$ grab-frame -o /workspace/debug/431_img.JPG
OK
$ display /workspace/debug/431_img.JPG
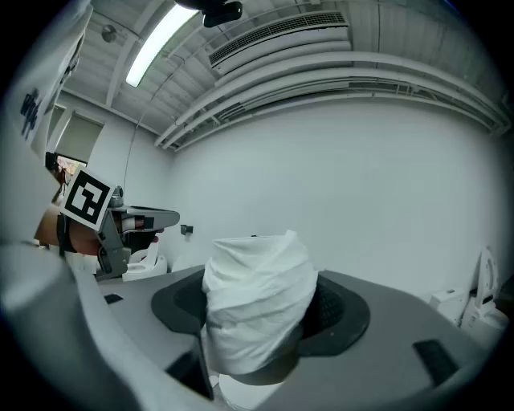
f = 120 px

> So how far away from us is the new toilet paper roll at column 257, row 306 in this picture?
About 0.062m
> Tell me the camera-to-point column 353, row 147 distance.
About 0.812m
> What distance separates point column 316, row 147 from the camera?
About 0.961m
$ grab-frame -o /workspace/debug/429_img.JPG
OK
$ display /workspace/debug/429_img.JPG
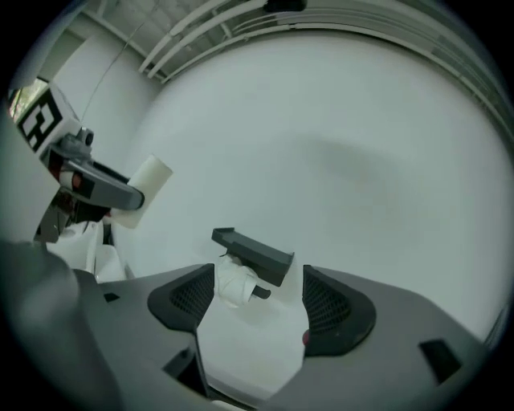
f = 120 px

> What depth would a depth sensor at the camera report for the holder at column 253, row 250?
About 0.217m
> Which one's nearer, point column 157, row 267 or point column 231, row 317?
Point column 231, row 317
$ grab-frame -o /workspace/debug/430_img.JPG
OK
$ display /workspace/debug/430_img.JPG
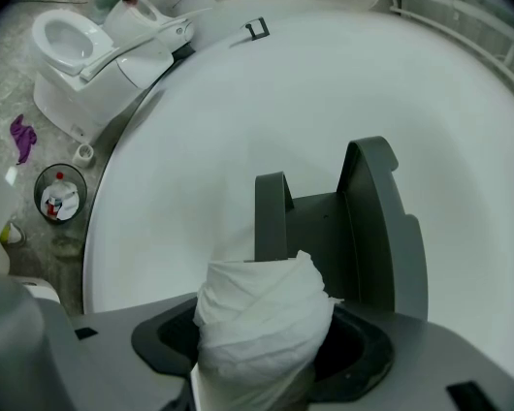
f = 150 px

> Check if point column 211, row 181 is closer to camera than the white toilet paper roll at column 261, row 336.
No
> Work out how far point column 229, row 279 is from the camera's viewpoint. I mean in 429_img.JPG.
About 0.217m
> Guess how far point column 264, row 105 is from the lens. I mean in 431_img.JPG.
About 1.208m
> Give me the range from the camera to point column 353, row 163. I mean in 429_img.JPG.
About 0.233m
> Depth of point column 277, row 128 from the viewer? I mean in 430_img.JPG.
About 0.229m
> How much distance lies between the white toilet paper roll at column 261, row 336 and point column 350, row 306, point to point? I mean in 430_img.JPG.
About 0.047m
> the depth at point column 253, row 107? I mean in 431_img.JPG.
About 1.286m
